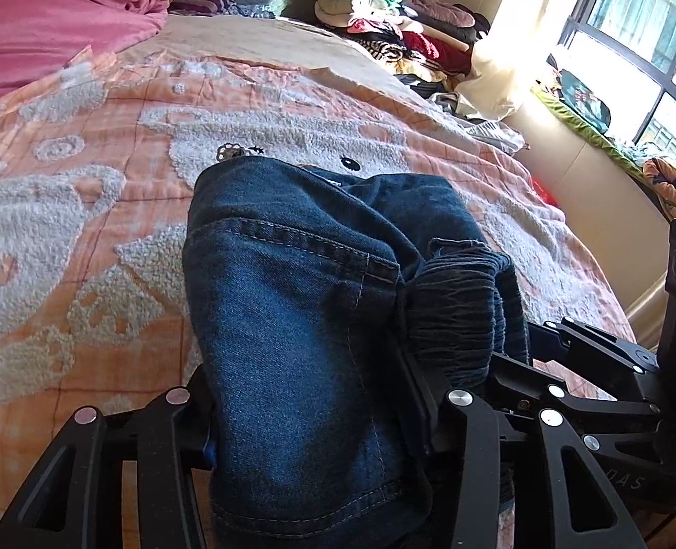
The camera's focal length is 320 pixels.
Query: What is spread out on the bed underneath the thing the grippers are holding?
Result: An orange and white patterned blanket
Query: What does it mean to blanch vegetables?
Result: Boil them briefly, then cool them in ice water
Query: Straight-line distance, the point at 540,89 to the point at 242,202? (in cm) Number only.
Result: 208.7
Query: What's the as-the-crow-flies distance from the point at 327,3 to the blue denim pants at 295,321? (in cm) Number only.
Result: 203.6
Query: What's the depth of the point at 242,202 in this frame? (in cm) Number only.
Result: 11.6
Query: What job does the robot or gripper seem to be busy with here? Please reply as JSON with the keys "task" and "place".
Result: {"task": "handling or folding laundry", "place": "on a bed"}
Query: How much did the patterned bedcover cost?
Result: Can't tell from a photo
